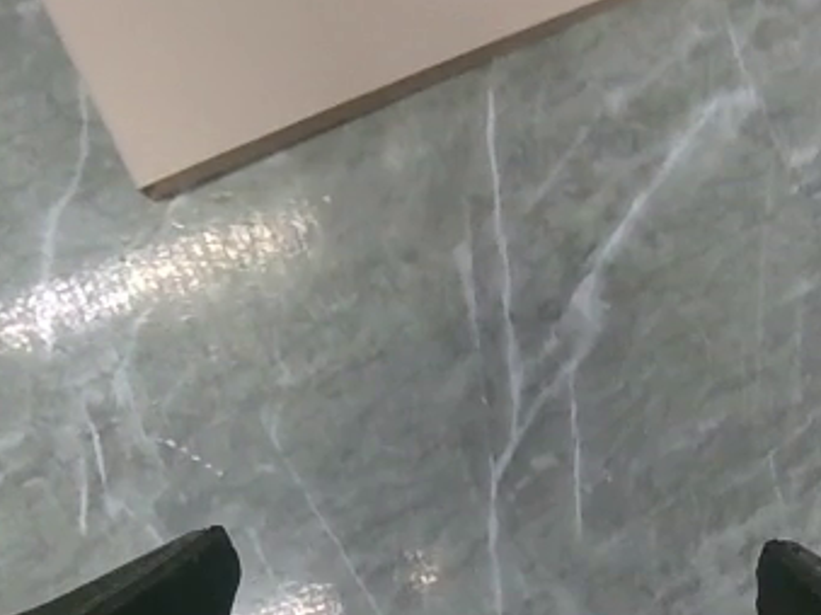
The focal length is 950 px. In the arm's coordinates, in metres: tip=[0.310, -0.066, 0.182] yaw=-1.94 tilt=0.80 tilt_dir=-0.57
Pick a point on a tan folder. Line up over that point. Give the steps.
Tan folder: at (243, 3)
Spot straight below the gripper: (409, 446)
Gap right in the image ≈ -0.050 m
Gap up in the image ≈ 0.135 m
Image right, in the arm's axes = (cos(yaw), sin(yaw)) = (cos(-1.94), sin(-1.94)) = (-0.361, -0.933)
Image up, in the arm's axes = (-sin(yaw), cos(yaw)) = (0.933, -0.361)
Move = gap right × image right + gap up × image up = -0.050 × (-0.361, -0.933) + 0.135 × (0.933, -0.361) = (0.144, -0.002) m
Goal = tip + move = (0.310, -0.066) + (0.144, -0.002) = (0.454, -0.068) m
Distance to move = √(0.144² + (-0.002)²) = 0.144 m
Lined up to begin with (within 0.02 m)? 0.144 ≥ 0.02, so no
